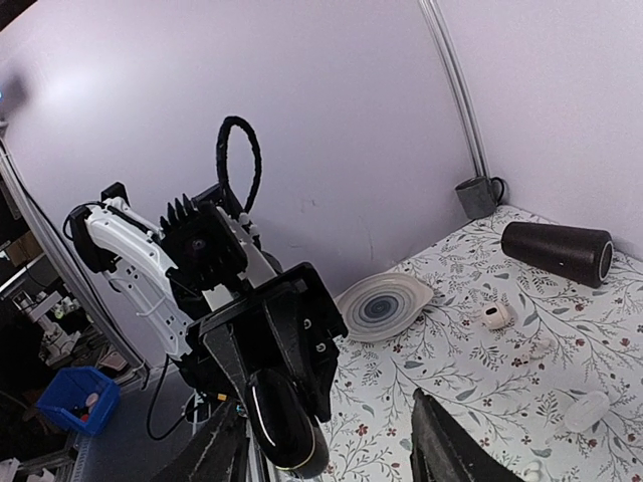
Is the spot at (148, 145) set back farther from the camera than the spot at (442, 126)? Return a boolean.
False
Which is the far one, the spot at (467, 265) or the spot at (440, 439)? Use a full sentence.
Between the spot at (467, 265) and the spot at (440, 439), the one lying at greater depth is the spot at (467, 265).
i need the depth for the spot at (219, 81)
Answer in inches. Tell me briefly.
The depth of the spot at (219, 81) is 24.5 inches.
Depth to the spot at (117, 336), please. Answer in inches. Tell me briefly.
The spot at (117, 336) is at a depth of 28.4 inches.
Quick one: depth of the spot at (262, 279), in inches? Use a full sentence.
Looking through the camera, the spot at (262, 279) is about 9.0 inches away.
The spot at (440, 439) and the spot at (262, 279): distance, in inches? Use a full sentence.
The estimated distance from the spot at (262, 279) to the spot at (440, 439) is 6.9 inches.
